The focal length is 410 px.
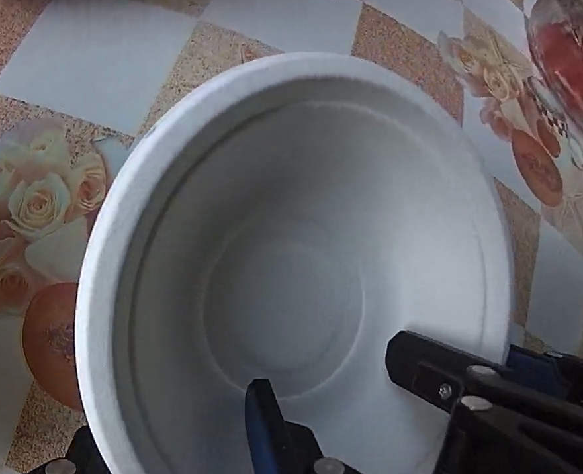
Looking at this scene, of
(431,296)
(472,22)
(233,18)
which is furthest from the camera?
(472,22)

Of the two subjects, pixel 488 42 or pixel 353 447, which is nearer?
pixel 353 447

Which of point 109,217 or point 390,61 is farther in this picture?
point 390,61

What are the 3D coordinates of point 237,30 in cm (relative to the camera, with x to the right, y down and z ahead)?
(-1.8, -8.9, 15.9)

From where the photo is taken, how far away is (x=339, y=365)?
0.437 feet

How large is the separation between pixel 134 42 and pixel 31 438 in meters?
0.154

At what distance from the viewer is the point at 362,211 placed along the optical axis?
132 mm

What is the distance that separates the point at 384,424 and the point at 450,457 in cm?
4.6

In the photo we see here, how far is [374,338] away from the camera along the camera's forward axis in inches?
5.31

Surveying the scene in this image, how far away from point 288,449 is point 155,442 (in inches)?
1.25

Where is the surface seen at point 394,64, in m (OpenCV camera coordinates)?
(0.054, -0.084, 0.184)

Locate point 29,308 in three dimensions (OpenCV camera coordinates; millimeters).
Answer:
(-84, 22, 111)

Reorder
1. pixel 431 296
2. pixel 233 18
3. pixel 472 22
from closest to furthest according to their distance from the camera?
1. pixel 431 296
2. pixel 233 18
3. pixel 472 22

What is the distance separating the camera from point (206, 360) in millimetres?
116

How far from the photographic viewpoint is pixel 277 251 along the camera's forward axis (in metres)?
0.129

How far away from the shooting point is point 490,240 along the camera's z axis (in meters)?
0.119

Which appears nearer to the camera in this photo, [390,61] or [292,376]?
[292,376]

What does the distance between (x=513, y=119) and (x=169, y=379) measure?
0.228 metres

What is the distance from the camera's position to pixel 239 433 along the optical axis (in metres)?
0.108

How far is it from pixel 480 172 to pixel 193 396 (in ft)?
0.353

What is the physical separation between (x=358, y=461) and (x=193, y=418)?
0.055m

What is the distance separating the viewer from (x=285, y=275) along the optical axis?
0.428 feet

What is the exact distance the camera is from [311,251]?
133mm
